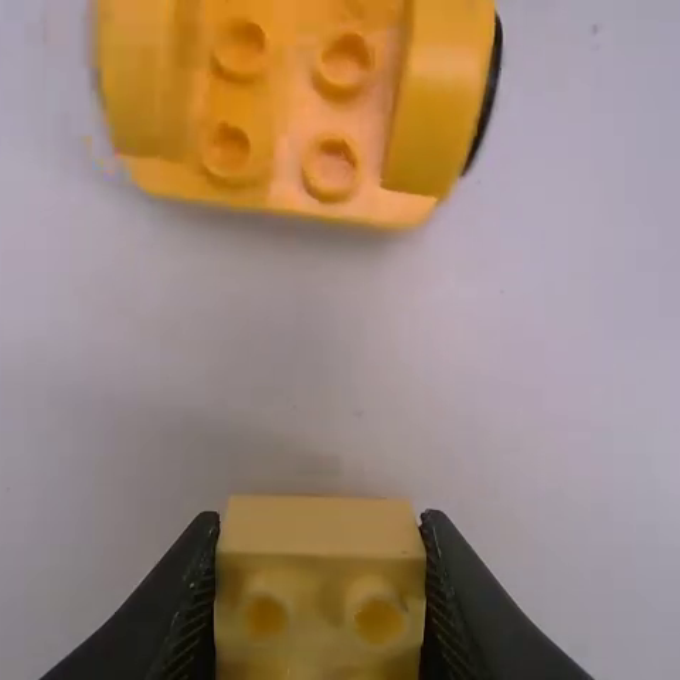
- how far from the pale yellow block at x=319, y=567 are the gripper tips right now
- 1.0 cm away.
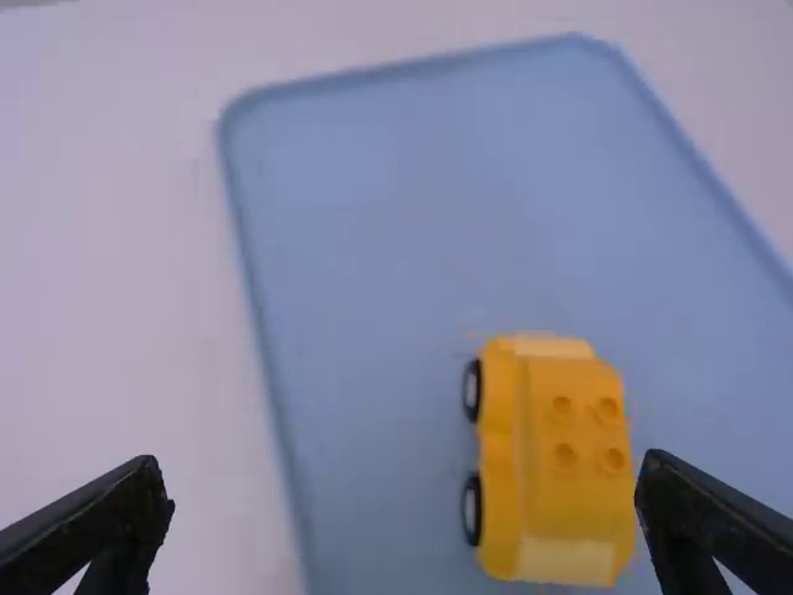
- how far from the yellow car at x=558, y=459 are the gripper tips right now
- 8.1 cm away.
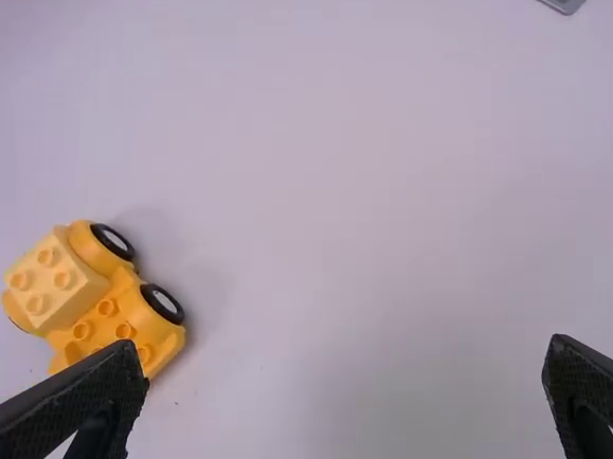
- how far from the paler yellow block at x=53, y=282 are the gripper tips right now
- 16.8 cm away.
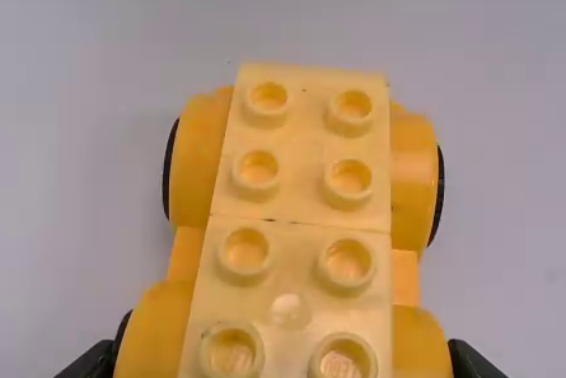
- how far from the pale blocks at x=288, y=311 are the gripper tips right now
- 2.4 cm away.
